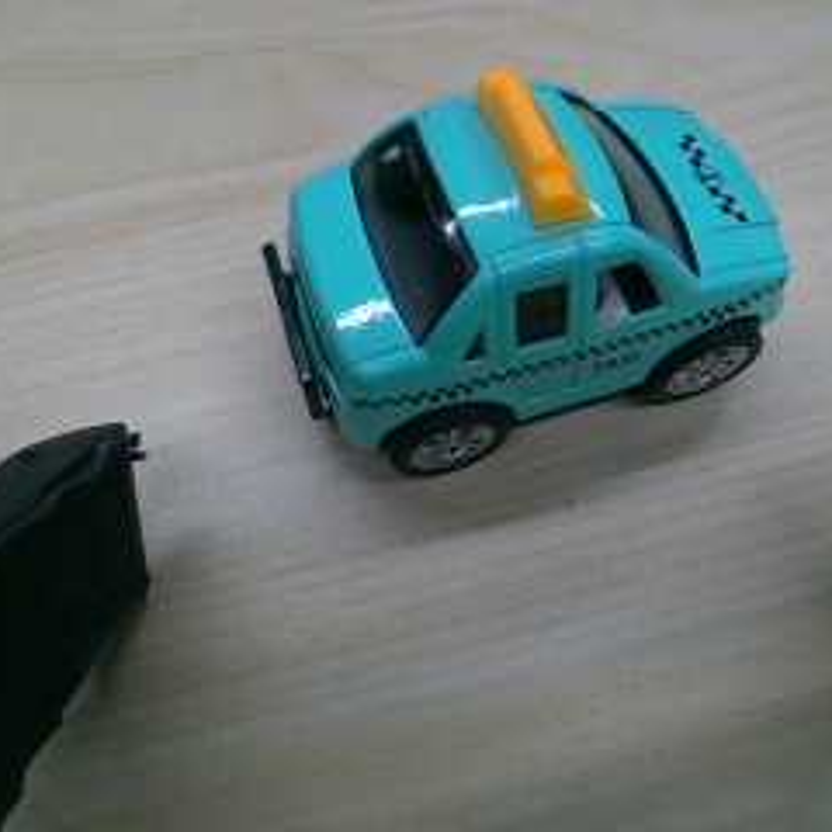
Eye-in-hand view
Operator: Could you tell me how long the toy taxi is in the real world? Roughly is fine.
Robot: 7 centimetres
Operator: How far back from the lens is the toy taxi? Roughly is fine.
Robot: 8 centimetres
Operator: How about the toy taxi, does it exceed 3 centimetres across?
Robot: yes
